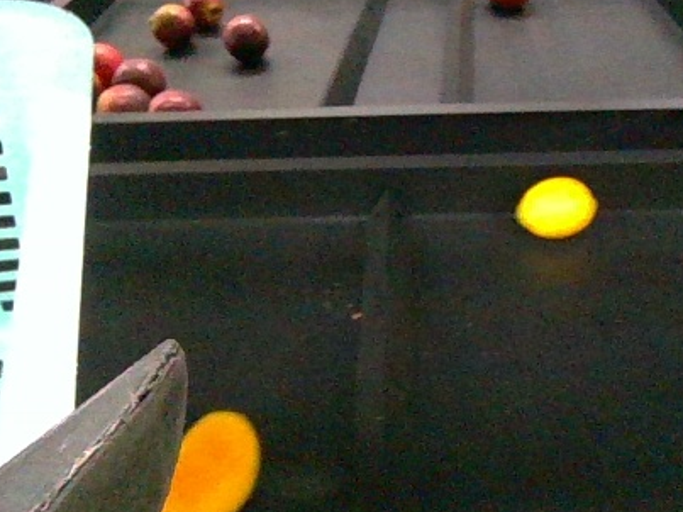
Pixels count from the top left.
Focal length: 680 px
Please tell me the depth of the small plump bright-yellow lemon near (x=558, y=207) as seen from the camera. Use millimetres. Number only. 735
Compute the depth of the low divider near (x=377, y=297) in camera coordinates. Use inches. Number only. 27.1
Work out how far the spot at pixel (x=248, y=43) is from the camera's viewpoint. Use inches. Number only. 39.4
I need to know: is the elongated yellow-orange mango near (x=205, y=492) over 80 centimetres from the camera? no
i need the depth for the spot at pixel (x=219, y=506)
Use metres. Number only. 0.468
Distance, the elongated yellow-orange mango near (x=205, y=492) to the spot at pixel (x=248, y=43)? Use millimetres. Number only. 716
